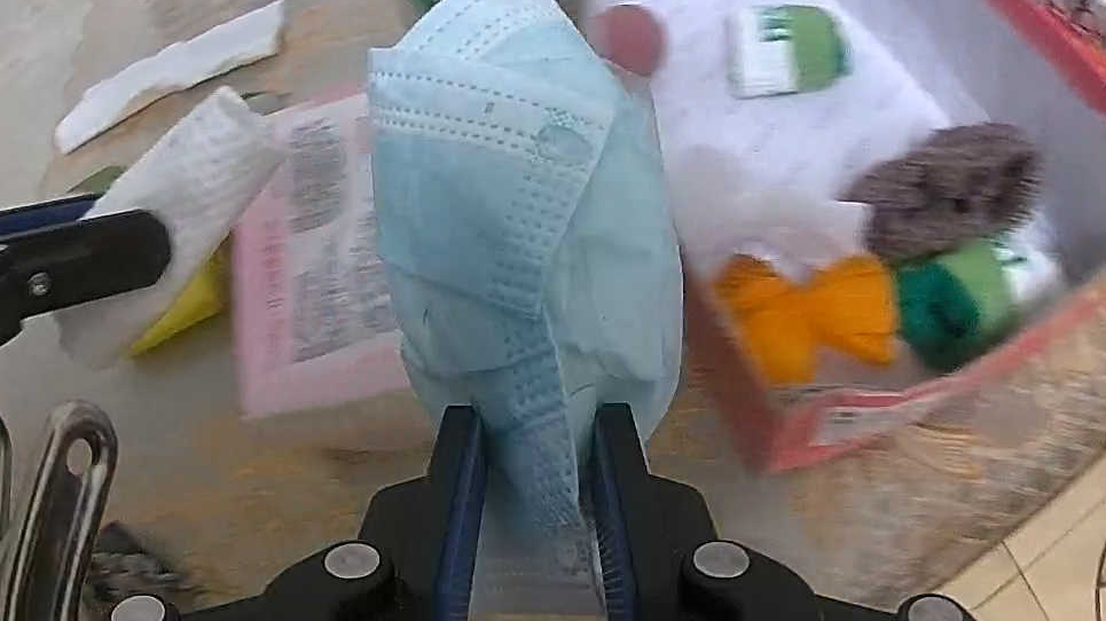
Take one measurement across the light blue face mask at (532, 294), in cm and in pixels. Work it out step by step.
Physical size ≈ 5.2 cm
Edges: (396, 320), (680, 266)
Size in pixels = sqrt((680 - 396)^2 + (320 - 266)^2) = 289 px
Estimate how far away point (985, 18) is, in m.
0.24
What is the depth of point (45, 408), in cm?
30.1
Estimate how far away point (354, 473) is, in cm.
25.6
